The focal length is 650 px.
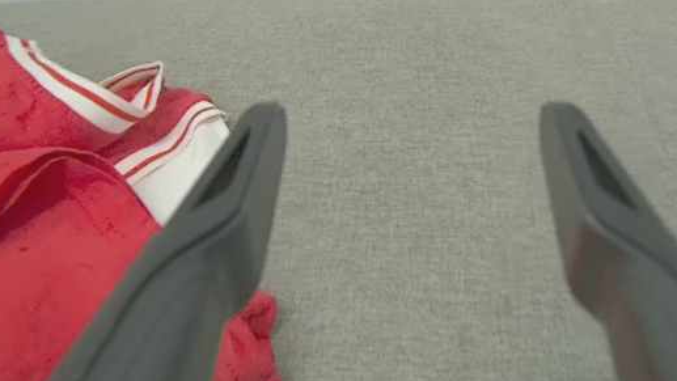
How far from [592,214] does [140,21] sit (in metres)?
0.421

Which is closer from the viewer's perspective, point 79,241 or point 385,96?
point 79,241

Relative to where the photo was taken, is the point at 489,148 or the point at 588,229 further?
the point at 489,148

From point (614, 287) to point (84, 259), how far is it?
0.221m

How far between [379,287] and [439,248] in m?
0.030

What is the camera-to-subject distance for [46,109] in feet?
0.986

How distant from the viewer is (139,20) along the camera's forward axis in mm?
451

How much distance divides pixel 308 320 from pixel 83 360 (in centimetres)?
18.3

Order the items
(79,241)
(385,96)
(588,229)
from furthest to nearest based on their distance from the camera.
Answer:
1. (385,96)
2. (79,241)
3. (588,229)

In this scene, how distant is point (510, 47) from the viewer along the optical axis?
363 millimetres

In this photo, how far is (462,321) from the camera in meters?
0.242

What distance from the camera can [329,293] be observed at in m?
0.258

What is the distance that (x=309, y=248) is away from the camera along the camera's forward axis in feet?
0.901

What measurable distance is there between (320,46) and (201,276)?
320 millimetres

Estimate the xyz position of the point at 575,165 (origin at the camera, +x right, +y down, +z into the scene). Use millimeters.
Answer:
(33, -3, 88)

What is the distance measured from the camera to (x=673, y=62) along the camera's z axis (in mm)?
332

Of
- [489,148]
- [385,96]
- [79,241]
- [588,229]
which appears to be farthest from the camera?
[385,96]

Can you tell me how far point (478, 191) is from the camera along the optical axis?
28.2 cm

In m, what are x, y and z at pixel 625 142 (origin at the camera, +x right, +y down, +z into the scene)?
(0.136, -0.022, 0.292)

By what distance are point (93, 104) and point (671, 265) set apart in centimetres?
28.2

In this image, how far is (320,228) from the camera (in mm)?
281

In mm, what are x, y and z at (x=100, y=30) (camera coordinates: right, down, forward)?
(-164, -111, 444)
